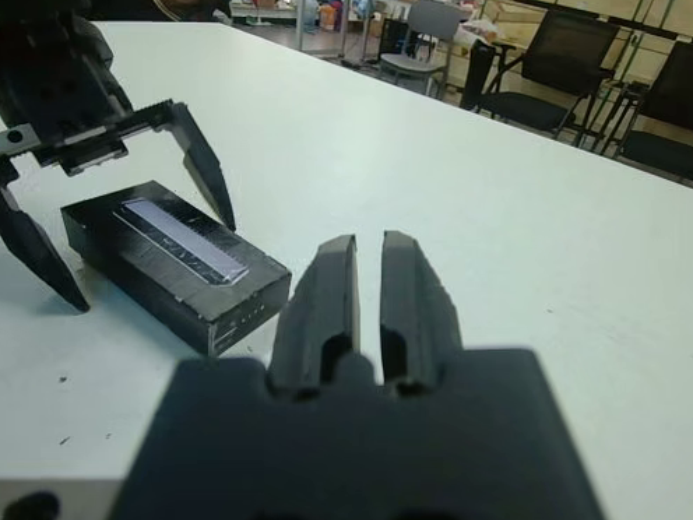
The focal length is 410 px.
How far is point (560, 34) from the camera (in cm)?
230.8
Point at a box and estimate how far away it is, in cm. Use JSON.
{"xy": [187, 270], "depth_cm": 20.2}
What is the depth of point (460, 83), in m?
2.80
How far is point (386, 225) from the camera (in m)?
0.32
